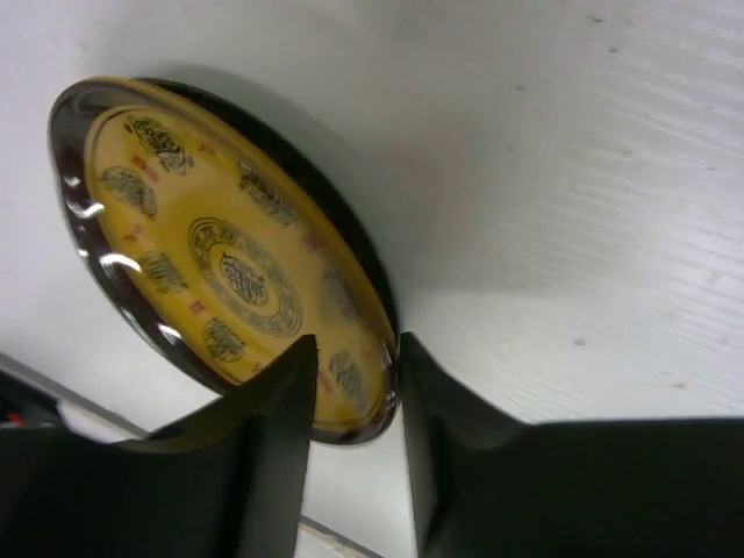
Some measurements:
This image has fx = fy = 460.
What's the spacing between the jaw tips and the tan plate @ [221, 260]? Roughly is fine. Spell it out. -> sixty-two millimetres
